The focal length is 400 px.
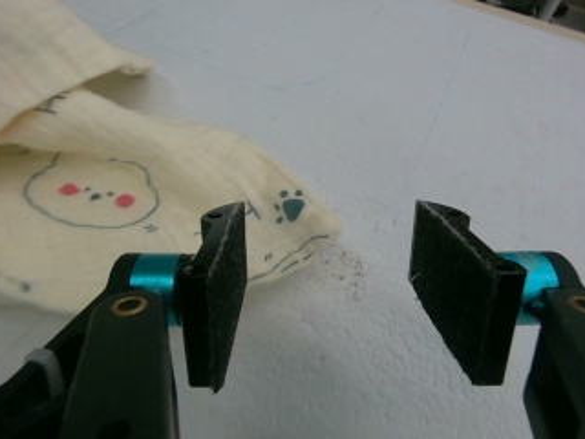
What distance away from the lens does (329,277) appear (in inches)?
6.31

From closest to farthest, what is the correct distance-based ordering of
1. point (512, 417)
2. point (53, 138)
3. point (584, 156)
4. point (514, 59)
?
point (512, 417)
point (53, 138)
point (584, 156)
point (514, 59)

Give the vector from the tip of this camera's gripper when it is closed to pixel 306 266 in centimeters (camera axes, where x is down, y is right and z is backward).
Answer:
(1.3, -0.2, -4.9)

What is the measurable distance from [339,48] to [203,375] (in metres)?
0.249

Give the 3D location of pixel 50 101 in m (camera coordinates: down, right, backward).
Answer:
(-0.051, -0.105, -0.170)

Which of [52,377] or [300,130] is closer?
[52,377]

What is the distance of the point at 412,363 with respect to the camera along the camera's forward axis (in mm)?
142

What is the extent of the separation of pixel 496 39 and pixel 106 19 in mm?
282

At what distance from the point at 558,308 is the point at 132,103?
0.695ft

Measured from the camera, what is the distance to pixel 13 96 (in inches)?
6.53

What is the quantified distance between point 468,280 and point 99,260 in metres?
0.122

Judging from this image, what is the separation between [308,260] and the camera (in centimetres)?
16.2

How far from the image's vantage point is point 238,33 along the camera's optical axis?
0.268 metres

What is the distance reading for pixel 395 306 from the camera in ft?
0.510

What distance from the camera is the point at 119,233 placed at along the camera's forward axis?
15.6 centimetres

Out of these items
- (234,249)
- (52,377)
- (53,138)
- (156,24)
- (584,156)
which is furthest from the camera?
(156,24)

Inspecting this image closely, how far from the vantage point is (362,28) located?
0.291m

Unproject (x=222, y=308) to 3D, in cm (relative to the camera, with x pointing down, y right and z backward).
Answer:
(1.8, -1.4, -7.8)

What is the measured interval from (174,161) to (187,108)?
0.061m

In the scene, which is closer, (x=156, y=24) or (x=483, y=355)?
(x=483, y=355)

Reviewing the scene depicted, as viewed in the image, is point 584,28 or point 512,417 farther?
point 584,28

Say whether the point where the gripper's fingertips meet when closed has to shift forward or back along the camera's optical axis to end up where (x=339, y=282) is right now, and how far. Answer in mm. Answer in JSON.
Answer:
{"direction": "forward", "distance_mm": 47}

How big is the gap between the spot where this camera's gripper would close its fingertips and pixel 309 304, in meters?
0.047

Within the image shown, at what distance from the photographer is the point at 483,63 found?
0.912ft

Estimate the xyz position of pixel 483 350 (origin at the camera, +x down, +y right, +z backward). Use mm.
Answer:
(24, 35, -73)

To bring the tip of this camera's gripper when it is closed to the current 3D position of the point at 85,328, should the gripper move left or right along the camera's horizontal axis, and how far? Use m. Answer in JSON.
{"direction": "left", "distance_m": 0.042}

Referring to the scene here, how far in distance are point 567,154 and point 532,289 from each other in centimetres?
19.3
